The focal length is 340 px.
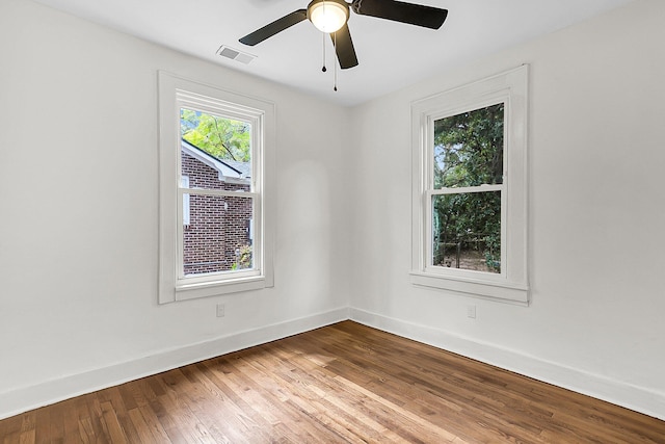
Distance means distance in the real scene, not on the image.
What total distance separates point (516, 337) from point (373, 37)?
264 cm

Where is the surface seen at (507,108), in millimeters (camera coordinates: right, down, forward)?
(1473, -953, 2852)

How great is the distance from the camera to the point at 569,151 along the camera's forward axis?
247 cm

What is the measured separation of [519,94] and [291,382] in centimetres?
287

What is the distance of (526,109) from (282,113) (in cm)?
226

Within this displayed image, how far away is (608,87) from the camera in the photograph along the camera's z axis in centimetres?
231

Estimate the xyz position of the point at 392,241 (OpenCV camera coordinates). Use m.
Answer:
(0.66, 0.22, 3.73)

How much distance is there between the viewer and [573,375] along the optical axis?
2.43 metres

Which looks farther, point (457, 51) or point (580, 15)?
point (457, 51)

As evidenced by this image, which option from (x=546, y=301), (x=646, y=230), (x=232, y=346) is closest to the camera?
(x=646, y=230)

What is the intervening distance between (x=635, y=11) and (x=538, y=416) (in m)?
2.66

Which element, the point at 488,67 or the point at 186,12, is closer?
the point at 186,12

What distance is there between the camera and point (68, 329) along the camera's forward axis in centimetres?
231

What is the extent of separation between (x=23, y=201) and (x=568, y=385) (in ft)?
12.8

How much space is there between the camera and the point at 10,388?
211 cm

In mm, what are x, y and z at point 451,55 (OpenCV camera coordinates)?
(1017, -1421, 2896)

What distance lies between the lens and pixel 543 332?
260 centimetres

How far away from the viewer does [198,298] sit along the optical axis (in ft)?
9.70

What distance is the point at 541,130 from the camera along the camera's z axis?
2.61m

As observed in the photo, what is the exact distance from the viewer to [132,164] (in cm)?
260

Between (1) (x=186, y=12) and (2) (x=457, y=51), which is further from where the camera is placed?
(2) (x=457, y=51)

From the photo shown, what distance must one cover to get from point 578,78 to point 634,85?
0.33m

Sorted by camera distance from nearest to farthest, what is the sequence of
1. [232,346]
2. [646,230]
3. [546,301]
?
[646,230]
[546,301]
[232,346]
